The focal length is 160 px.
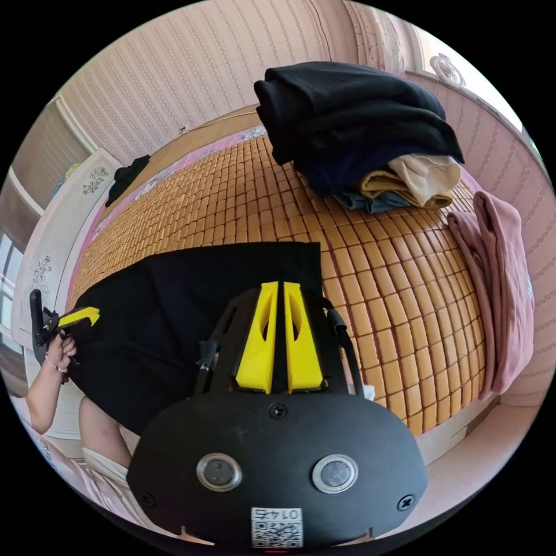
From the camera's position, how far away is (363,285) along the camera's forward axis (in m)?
0.196

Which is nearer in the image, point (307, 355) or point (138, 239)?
point (307, 355)

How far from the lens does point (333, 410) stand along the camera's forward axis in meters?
0.043

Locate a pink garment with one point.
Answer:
(498, 278)

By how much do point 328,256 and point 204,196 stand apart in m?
0.343

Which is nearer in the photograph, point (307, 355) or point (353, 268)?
point (307, 355)

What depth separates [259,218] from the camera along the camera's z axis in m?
0.278

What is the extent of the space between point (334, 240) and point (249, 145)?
1.593 feet

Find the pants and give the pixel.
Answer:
[191,289]

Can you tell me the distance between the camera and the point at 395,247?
202 millimetres

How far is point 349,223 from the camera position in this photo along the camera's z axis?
0.763ft

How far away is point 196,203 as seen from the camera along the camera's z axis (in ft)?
1.141

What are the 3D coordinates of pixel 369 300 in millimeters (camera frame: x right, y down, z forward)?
(113, 21, 187)

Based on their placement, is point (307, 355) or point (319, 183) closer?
point (307, 355)

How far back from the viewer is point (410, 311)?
16.7 centimetres

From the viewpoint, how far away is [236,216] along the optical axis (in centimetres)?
29.4

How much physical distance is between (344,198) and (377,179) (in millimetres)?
71

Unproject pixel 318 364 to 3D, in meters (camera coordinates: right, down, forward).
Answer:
(0.016, 0.034, 0.064)

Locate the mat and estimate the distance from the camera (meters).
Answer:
[376, 289], 0.189 meters

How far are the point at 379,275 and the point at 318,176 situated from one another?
0.146 meters
